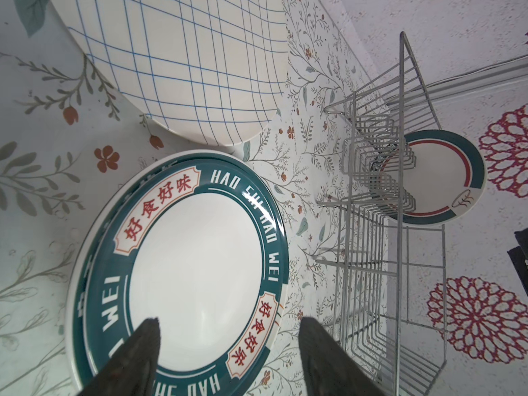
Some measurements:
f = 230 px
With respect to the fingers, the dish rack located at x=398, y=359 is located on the right.
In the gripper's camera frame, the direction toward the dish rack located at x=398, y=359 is down.
